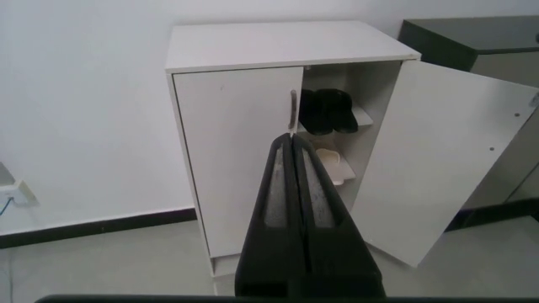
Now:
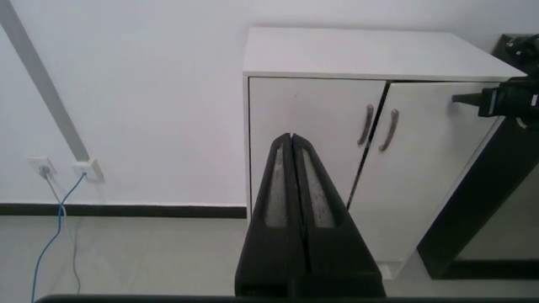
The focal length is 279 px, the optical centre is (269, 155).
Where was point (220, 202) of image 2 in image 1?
[171, 207]
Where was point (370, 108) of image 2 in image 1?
[293, 93]
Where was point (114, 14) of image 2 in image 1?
[17, 20]
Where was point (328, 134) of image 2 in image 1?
[260, 122]
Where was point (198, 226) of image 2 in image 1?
[151, 235]
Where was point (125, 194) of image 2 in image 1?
[64, 214]
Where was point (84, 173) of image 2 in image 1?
[11, 198]
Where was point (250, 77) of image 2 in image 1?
[174, 74]
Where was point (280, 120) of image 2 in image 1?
[211, 114]
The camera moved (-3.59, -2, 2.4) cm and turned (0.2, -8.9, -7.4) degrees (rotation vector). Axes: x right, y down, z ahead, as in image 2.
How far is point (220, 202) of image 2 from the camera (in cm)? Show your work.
Same point in image 1: (171, 207)
Lens distortion: small
Corrected for the turn = (171, 207) rotated by (-0.2, 8.9, 7.4) degrees = (212, 196)
Parallax in x = 212 - 220 = -8 px, too small to triangulate
Depth ≈ 104.3 cm
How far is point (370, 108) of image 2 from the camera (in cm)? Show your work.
Same point in image 1: (293, 93)
Lens distortion: small
Corrected for the turn = (293, 93) rotated by (-0.2, 8.9, 7.4) degrees = (346, 99)
Parallax in x = 346 - 370 = -24 px
Pixels from centre = 346 - 269 = 77 px
Depth = (focal length * move right - pixels from centre * move ahead) / parallax = (279 * (-3.59) - 77 * 2.4) / (-24) = (-1001.61 - 184.8) / (-24) = -1186.41 / (-24) = 49.4 cm
